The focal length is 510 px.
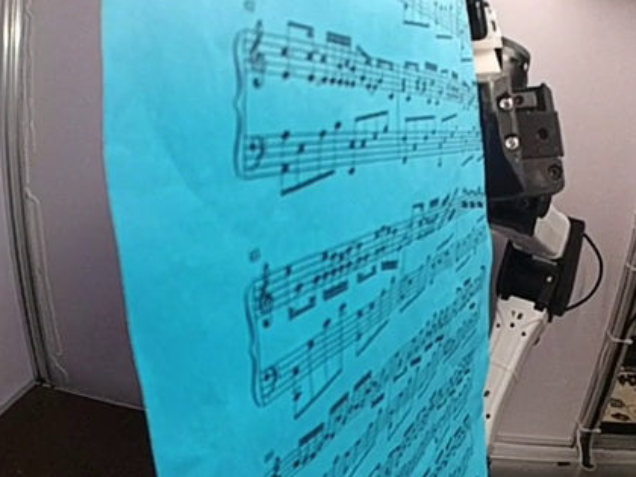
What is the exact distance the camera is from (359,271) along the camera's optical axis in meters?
0.109

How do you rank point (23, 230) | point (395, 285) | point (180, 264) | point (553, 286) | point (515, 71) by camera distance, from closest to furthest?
point (180, 264) < point (395, 285) < point (515, 71) < point (553, 286) < point (23, 230)

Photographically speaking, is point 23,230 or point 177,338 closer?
point 177,338

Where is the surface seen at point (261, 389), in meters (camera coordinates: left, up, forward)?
(0.010, -0.025, 0.083)

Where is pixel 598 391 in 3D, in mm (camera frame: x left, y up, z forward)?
(-450, -240, 705)

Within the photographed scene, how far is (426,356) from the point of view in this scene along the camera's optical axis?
0.504 feet

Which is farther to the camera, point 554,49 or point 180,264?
point 554,49

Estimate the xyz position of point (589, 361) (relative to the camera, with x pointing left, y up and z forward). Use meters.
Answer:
(-0.429, -0.189, 0.710)

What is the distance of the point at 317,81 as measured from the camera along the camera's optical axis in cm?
8.8

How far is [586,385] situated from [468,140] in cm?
72.0

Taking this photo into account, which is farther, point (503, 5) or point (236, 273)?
point (503, 5)

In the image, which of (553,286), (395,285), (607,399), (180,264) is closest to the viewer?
(180,264)

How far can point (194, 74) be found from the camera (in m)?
0.065

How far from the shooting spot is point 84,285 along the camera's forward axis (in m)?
0.848

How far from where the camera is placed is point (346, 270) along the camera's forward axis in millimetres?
104

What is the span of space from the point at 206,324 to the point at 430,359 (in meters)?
0.103

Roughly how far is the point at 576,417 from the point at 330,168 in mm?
832

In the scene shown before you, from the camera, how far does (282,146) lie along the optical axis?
0.268ft

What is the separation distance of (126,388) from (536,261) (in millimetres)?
733

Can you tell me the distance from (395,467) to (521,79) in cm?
28.2

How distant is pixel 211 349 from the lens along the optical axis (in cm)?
7.3

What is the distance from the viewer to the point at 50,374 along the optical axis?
0.906 metres

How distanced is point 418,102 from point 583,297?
0.679 m
